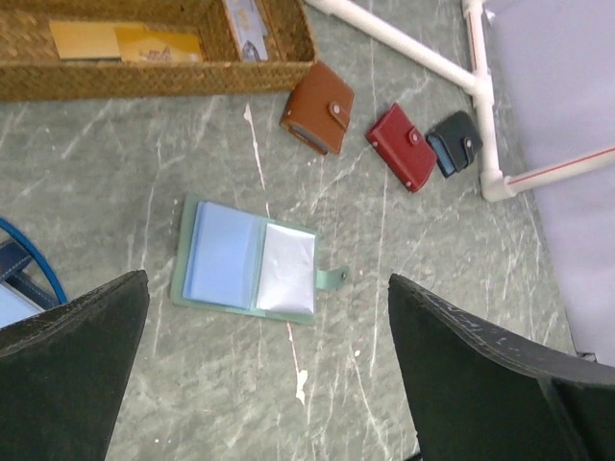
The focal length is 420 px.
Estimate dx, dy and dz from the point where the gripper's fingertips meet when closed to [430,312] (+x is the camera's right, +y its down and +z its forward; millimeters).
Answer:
(46, 3, -40)

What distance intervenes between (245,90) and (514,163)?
0.567 m

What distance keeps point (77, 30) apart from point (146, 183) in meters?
0.152

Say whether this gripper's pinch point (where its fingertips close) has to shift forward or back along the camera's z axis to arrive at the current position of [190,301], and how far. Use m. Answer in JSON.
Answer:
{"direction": "forward", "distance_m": 0.229}

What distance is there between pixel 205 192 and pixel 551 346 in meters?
0.654

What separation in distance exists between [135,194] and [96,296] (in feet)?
0.919

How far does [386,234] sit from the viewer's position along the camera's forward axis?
0.549 meters

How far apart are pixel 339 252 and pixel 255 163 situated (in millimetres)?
144

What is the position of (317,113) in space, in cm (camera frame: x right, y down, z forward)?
(1.1, -13.9, 49.6)

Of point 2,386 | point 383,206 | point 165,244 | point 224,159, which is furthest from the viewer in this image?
point 383,206

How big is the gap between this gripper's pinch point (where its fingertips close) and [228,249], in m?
0.256

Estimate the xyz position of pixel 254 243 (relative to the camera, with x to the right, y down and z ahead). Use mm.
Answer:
(-55, 13, 421)

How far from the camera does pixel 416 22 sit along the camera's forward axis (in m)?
0.699

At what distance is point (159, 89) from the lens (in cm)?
37.8

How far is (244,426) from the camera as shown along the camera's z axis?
1.258 ft

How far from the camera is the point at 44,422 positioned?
0.083 m

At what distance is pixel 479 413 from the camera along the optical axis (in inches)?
3.22

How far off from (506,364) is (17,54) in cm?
41.6

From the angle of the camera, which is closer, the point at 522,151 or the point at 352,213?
the point at 352,213

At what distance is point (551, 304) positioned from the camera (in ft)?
2.489

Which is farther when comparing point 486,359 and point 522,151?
point 522,151

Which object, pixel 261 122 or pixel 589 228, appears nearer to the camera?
pixel 261 122

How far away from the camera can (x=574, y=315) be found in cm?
80.3

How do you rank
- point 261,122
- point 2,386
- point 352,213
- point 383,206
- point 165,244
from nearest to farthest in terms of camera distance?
1. point 2,386
2. point 165,244
3. point 261,122
4. point 352,213
5. point 383,206

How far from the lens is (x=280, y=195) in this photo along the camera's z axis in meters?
0.462

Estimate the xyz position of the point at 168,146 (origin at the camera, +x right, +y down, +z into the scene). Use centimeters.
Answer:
(-13.6, -8.2, 39.7)

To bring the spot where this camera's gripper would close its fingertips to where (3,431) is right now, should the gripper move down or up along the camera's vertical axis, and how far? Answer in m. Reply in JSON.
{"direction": "down", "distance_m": 0.017}
